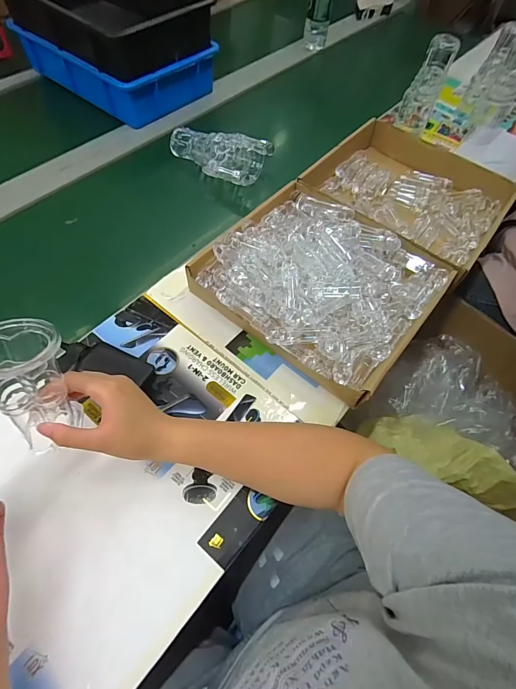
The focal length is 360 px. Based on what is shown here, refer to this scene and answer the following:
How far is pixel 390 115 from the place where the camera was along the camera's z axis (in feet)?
2.85

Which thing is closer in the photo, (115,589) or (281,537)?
(115,589)

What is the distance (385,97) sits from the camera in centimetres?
145.1

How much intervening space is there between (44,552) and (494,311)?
83.7cm

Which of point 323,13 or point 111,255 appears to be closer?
point 111,255

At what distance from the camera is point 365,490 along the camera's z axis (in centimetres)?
33.6

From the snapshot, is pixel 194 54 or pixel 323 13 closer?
pixel 194 54

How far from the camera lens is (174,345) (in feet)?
1.67

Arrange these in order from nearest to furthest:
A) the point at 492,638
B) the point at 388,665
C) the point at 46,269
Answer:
the point at 492,638
the point at 388,665
the point at 46,269

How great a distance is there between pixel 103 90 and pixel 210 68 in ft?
0.82

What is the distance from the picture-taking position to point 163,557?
0.38m

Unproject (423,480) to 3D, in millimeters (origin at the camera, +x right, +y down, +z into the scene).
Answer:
(143, 117, 315)

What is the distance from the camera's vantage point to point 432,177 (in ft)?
2.38

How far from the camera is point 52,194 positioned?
2.316 feet

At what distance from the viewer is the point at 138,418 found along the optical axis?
1.162 feet

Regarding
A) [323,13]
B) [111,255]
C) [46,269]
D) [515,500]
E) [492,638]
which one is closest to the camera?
[492,638]

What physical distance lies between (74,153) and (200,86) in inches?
13.23

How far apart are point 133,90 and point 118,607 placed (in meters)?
0.84

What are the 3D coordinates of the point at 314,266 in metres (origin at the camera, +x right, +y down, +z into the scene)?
(0.078, -0.107, 0.500)

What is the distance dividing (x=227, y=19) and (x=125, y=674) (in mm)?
1704

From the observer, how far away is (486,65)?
81.1 centimetres

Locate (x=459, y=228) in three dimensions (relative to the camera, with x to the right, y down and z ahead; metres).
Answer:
(0.355, -0.204, 0.642)

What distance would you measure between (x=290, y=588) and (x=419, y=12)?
210.1cm
